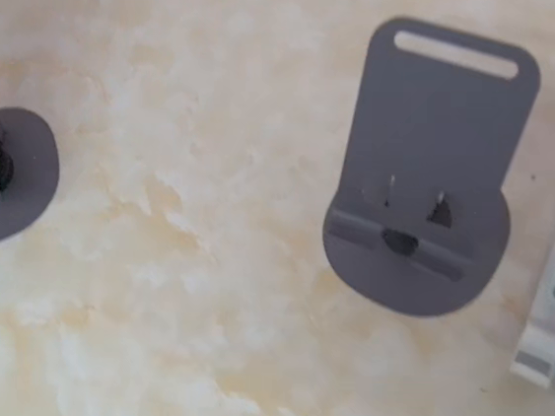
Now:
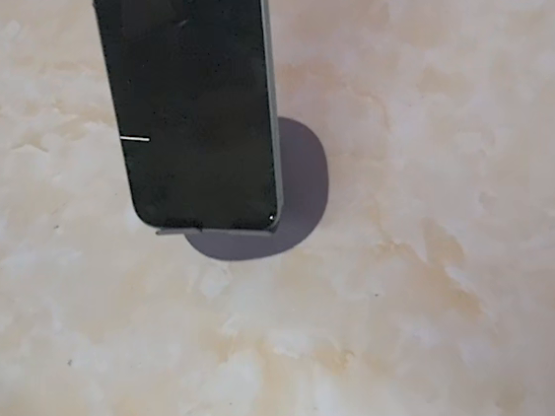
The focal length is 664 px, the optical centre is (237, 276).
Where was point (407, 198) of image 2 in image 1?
[128, 161]
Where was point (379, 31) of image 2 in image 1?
[91, 16]
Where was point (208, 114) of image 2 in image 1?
out of view
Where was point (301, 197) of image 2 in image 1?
[29, 176]
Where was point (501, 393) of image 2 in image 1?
[220, 312]
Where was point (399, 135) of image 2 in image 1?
[117, 107]
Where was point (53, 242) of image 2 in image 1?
out of view
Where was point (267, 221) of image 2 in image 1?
out of view
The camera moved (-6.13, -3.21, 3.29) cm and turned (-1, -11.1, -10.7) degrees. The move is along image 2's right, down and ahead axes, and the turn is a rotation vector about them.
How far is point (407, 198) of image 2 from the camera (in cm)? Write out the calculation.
Same point in image 1: (128, 161)
Lens distortion: small, but non-square pixels can throw off triangulation
Depth: about 33.0 cm
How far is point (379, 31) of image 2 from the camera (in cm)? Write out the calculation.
Same point in image 1: (91, 16)
Lens distortion: small, but non-square pixels can throw off triangulation
Depth: about 37.9 cm
